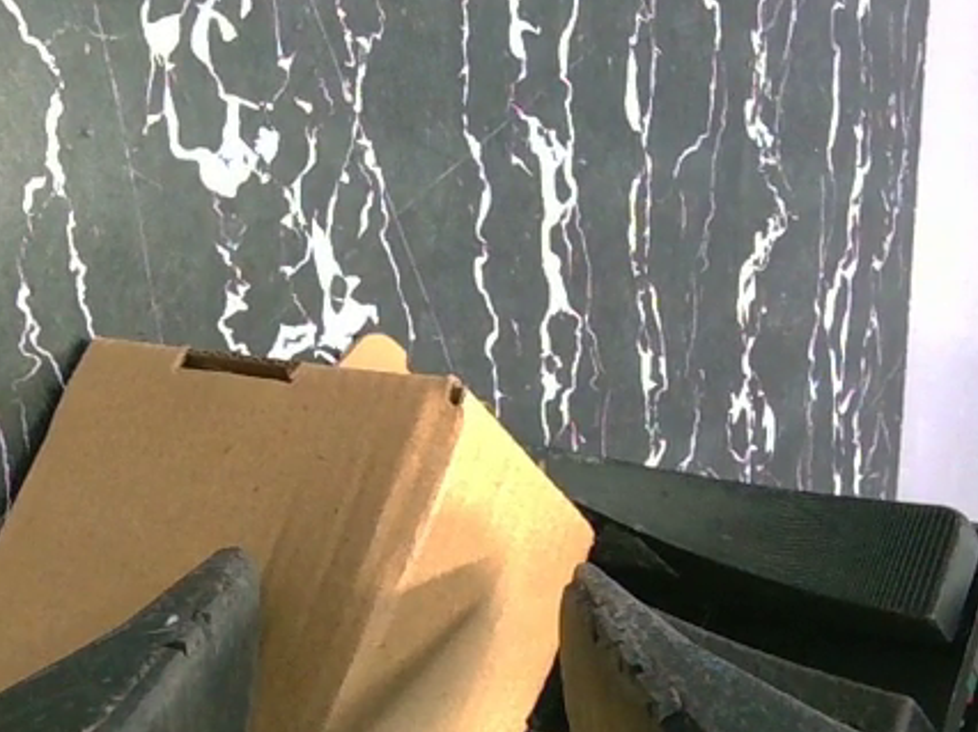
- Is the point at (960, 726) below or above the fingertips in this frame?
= below
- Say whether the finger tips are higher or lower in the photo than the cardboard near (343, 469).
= lower
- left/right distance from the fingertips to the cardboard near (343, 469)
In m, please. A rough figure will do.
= left by 0.01
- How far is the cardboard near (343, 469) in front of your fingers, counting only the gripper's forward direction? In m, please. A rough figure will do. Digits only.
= 0.01
